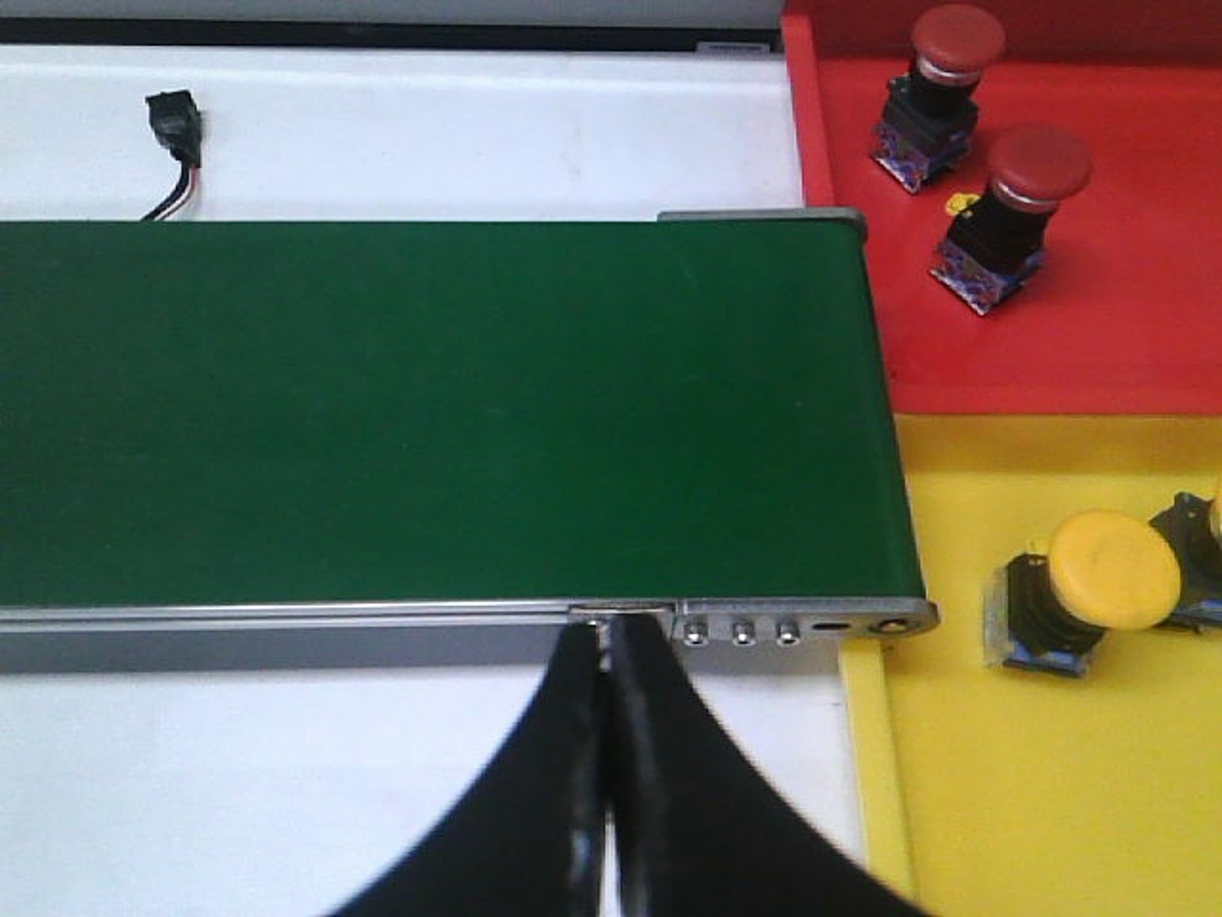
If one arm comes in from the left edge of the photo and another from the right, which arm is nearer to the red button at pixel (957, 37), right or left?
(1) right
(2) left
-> 1
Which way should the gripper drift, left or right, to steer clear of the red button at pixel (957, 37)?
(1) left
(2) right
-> 1
